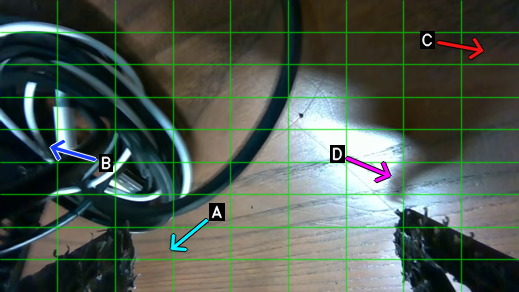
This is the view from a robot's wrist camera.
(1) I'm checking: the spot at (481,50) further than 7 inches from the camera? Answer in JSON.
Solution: {"answer": false}
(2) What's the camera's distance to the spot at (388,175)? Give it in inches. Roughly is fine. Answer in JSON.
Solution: {"answer_in": 4}
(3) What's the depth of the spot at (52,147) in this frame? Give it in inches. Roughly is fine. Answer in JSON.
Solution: {"answer_in": 5}
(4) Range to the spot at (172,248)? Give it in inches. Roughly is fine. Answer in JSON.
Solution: {"answer_in": 7}
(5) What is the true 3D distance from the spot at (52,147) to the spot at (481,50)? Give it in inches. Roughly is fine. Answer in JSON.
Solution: {"answer_in": 7}
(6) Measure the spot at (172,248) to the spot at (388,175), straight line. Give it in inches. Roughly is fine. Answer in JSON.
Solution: {"answer_in": 6}
